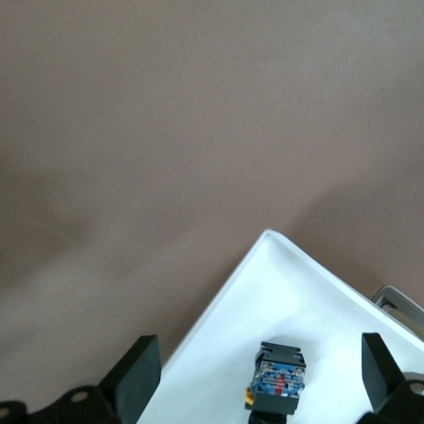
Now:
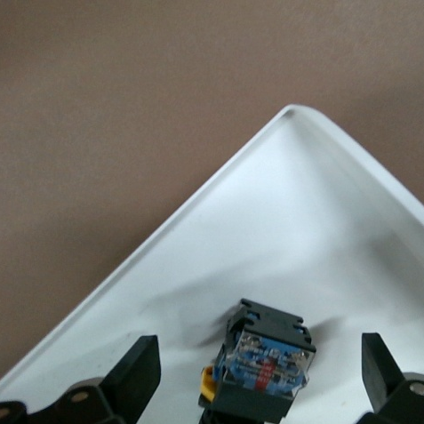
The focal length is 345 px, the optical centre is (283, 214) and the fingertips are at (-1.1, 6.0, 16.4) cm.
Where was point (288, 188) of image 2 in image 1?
[276, 273]
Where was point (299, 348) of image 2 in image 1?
[296, 366]
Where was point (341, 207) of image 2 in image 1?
[311, 281]
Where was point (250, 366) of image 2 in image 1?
[270, 380]
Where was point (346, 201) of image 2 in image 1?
[312, 277]
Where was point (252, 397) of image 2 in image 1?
[275, 399]
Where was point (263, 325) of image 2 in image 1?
[274, 356]
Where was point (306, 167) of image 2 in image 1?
[284, 260]
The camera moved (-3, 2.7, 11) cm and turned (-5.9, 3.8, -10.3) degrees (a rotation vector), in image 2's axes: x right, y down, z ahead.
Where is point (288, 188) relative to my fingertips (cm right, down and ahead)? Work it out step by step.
Match in image 1: (276, 273)
Lens distortion: small
Corrected for the turn = (276, 273) rotated by (5.9, -3.8, 10.3) degrees = (246, 233)
Disparity in y = 233 - 188 = 45 px
Pixels from centre = 233 - 214 = 19 px
Depth = (focal length * move down - pixels from centre * move ahead) / disparity = (345 * 2.7 - 19 * 11) / 45 = (931.5 - 209) / 45 = 722.5 / 45 = 16.1 cm
Right of the camera = (x - centre x) * depth / focal length = (288 - 283) * 16.1 / 345 = 0.2 cm
Down from the camera = (y - centre y) * depth / focal length = (188 - 214) * 16.1 / 345 = -1.2 cm
From the fingertips = (right, down, depth) - fingertips = (0.2, -1.2, 16.1) - (-1.1, 6.0, 16.4) = (1.3, -7.2, -0.3) cm
Is that point where the fingertips would close? no
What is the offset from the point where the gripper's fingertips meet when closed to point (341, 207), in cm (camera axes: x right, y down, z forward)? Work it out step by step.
Match in image 1: (311, 281)
Lens distortion: small
Corrected for the turn = (311, 281) rotated by (5.9, -3.8, 10.3) degrees = (279, 247)
Disparity in x = 279 - 341 = -62 px
Pixels from centre = 279 - 283 = -4 px
Depth = (focal length * move right - pixels from centre * move ahead) / disparity = (345 * (-3) - (-4) * 11) / (-62) = (-1035 - (-44)) / (-62) = -991 / (-62) = 16.0 cm
Right of the camera = (x - centre x) * depth / focal length = (341 - 283) * 16.0 / 345 = 2.7 cm
Down from the camera = (y - centre y) * depth / focal length = (207 - 214) * 16.0 / 345 = -0.3 cm
From the fingertips = (right, down, depth) - fingertips = (2.7, -0.3, 16.0) - (-1.1, 6.0, 16.4) = (3.8, -6.3, -0.4) cm
Is that point where the fingertips would close? no
